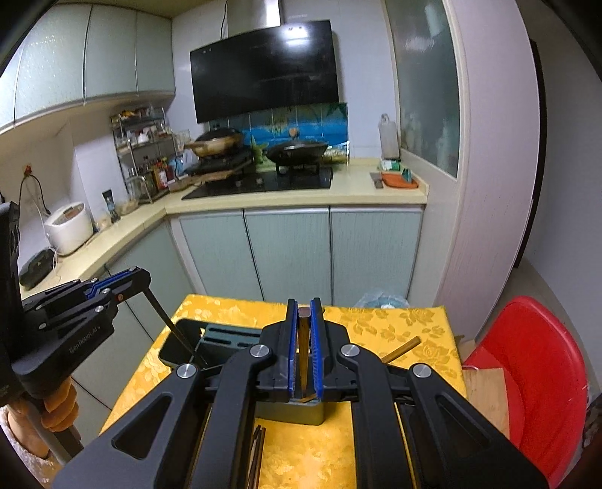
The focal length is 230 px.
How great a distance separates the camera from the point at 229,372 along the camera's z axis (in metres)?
0.06

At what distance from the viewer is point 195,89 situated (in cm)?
103.2

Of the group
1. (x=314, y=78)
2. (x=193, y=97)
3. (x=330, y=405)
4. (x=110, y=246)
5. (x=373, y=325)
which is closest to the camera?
(x=330, y=405)

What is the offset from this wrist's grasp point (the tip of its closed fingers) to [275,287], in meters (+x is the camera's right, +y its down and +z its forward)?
(-0.126, 0.157, 1.028)

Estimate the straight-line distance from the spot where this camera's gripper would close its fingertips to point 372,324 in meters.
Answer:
0.38

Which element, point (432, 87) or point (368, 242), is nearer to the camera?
point (432, 87)

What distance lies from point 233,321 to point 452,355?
0.48 m

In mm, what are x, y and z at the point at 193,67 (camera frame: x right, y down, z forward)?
(-637, -1087, 953)

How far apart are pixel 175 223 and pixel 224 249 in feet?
0.98

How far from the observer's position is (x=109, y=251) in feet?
2.22

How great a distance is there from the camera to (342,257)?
39.40 inches

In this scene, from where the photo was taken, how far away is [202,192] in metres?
1.10

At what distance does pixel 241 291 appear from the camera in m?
1.22

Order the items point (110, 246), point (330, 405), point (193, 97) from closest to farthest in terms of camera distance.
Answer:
point (330, 405) → point (110, 246) → point (193, 97)

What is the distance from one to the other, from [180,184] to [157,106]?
0.62 metres

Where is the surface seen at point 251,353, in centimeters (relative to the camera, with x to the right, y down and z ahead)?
(-1.7, 3.6, 7.4)

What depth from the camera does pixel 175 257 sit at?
111.9cm

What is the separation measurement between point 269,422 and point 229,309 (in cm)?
30.2

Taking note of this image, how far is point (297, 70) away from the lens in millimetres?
943

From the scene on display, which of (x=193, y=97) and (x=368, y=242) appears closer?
(x=368, y=242)

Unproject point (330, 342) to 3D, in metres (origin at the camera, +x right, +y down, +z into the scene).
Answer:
(0.012, 0.036, 0.085)

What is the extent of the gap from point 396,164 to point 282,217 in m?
0.70

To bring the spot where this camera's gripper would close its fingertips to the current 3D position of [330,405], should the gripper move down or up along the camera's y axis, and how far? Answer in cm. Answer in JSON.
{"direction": "down", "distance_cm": 22.0}

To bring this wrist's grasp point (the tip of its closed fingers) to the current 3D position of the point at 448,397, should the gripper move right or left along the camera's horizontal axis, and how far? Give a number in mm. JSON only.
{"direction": "right", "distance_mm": 42}

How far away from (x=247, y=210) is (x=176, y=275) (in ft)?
1.87

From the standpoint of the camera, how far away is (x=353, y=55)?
0.94 meters
